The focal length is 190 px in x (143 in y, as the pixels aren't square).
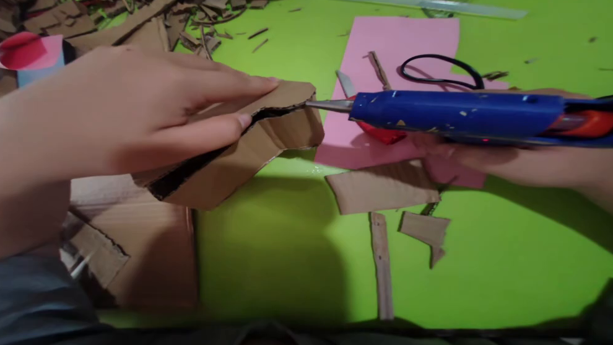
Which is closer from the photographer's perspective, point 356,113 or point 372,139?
point 356,113

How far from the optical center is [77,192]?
0.173m

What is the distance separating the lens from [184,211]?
0.184 metres

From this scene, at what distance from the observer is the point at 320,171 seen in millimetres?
208

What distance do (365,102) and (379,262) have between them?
0.191 metres

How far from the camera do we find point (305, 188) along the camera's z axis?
20.7 centimetres

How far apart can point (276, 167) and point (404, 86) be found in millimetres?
167

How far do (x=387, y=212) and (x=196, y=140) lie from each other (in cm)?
19.4

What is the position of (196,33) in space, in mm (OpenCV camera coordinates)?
(-128, -221, 194)

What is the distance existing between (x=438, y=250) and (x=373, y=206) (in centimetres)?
7.0

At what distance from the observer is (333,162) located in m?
0.212

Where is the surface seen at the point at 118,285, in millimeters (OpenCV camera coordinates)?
(-202, 167, 175)

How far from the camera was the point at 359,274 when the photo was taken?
209 mm

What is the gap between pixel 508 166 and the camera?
14.4 centimetres

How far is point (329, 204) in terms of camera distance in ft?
0.688

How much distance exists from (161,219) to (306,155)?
0.595 feet

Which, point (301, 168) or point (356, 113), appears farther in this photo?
point (301, 168)

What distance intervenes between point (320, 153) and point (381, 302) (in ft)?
0.617

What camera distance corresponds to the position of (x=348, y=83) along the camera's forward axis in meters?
0.213

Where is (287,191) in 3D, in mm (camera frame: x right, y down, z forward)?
(-20, 26, 204)
